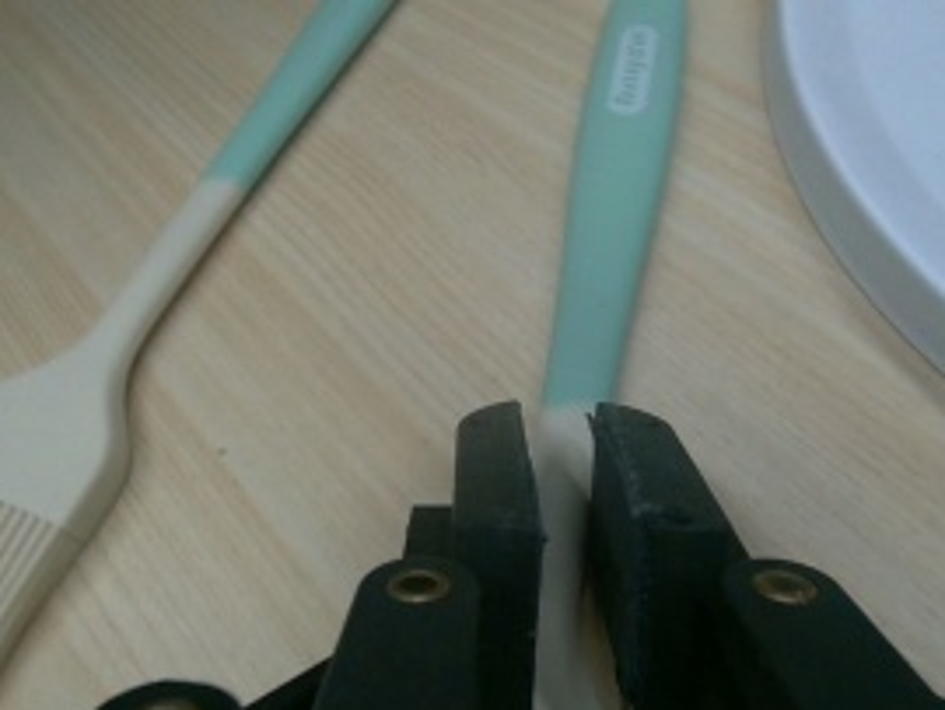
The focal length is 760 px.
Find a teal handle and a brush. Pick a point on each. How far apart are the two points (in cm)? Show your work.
Teal handle: at (631, 113), depth ≈ 13.8 cm
Brush: at (5, 494), depth ≈ 11.9 cm
Gap across the image ≈ 12.2 cm
Depth gap = 13.8 - 11.9 = 1.9 cm
Distance = √(gap across the image² + depth gap²) = √(12.2² + 1.9²) = 12.3 cm
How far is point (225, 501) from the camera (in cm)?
12.2
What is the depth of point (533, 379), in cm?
12.6
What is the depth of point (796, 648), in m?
0.06
